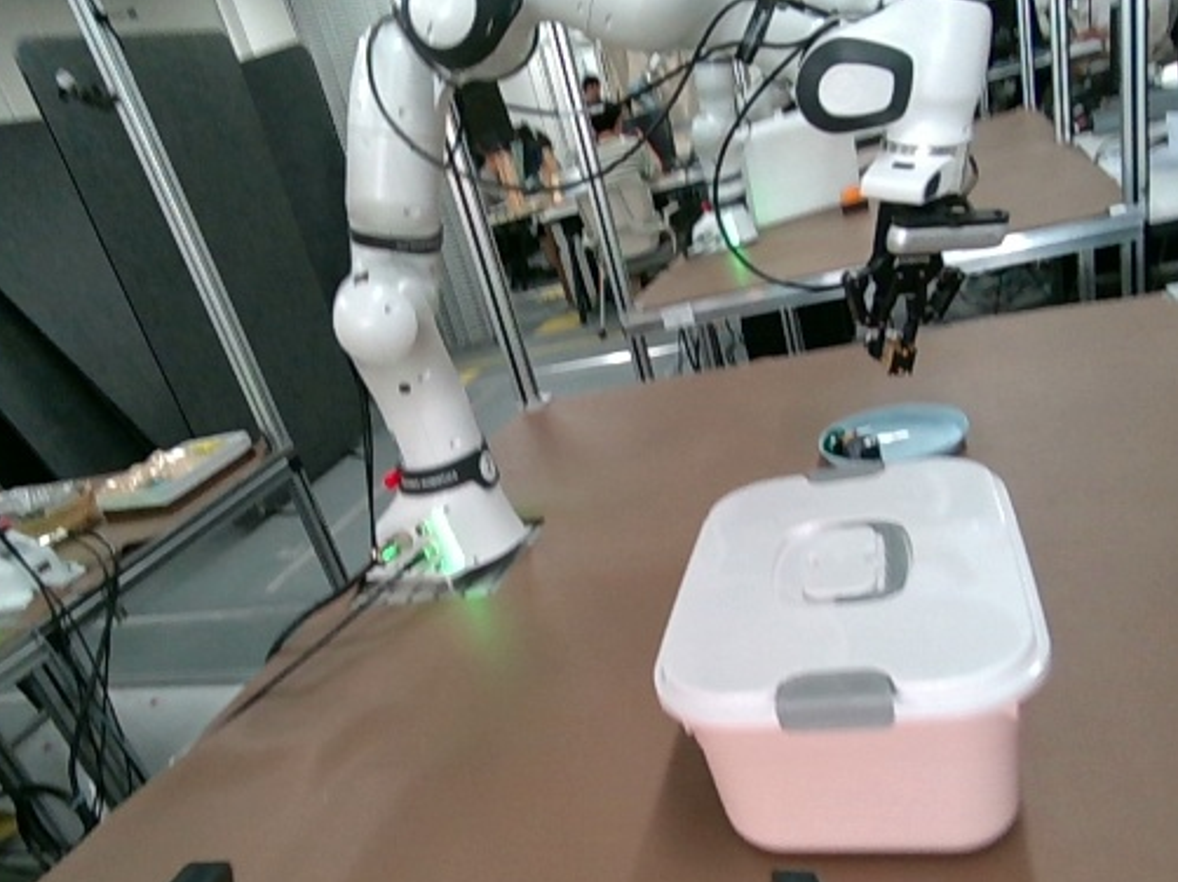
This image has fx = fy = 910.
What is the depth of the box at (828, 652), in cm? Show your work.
Real size ≈ 24.0 cm
Edges: (658, 652), (1050, 652)
Apparent size = 1050 − 658 = 392 px
Distance = focal length × real size ÷ apparent size = 910 × 24.0 ÷ 392 = 55.7 cm
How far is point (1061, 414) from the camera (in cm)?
113.5
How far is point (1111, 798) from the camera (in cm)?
59.5
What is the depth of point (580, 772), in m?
0.77
